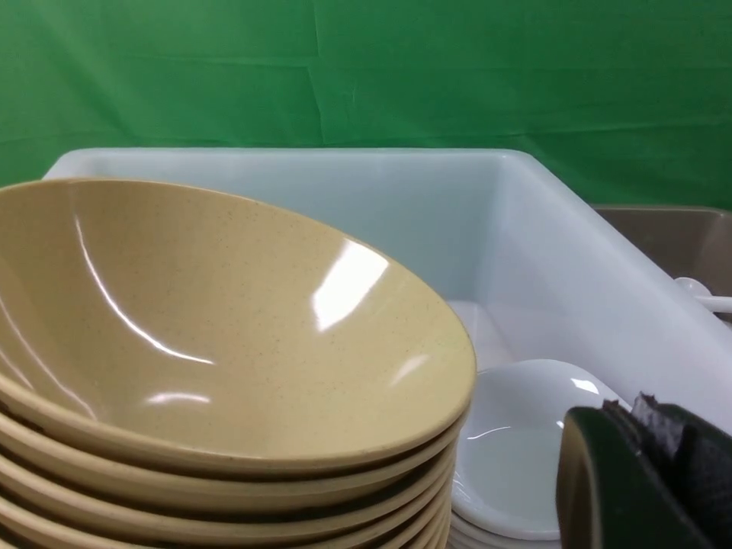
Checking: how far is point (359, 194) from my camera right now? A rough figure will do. 25 inches
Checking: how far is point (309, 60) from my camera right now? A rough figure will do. 26 inches
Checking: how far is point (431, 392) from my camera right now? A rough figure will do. 12 inches
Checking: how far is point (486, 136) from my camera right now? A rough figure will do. 28 inches
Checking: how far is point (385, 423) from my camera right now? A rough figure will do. 12 inches
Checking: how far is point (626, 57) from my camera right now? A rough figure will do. 27 inches
